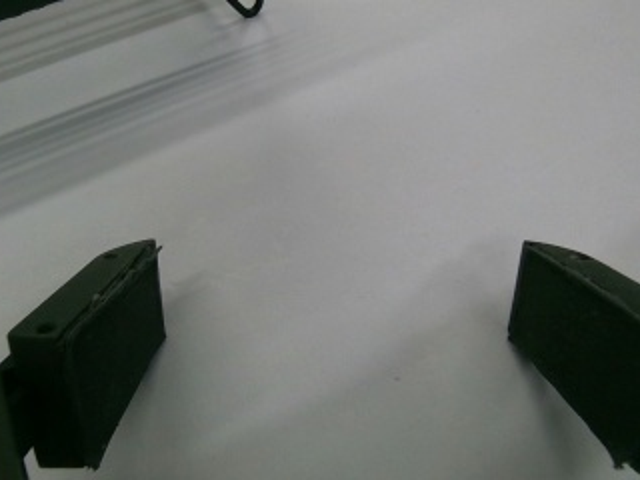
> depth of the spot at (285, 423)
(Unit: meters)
Close to 0.094 meters.
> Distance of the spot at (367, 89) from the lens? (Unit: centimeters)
The depth is 14.1 centimeters.
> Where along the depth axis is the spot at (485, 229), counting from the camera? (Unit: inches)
Around 4.7 inches.
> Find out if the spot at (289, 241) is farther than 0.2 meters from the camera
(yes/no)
no
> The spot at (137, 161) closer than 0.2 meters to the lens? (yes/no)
yes
